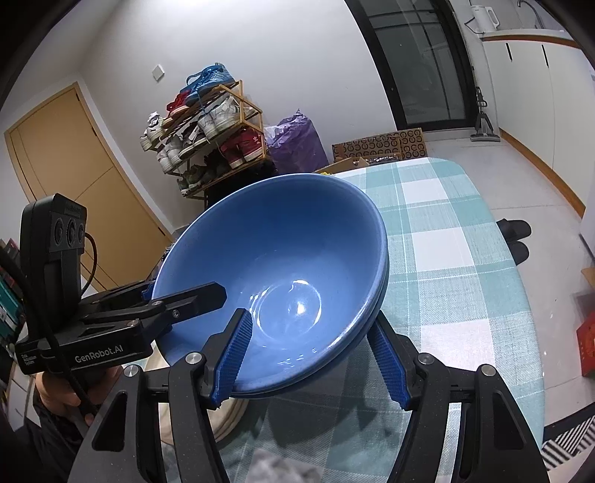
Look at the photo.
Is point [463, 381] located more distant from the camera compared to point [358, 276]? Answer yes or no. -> No
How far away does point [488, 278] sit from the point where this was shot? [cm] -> 20.1cm
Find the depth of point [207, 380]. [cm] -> 6.7cm
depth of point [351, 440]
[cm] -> 15.2cm
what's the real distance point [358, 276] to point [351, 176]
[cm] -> 40.2cm
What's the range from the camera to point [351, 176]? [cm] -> 49.6cm
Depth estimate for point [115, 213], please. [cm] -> 146.3cm
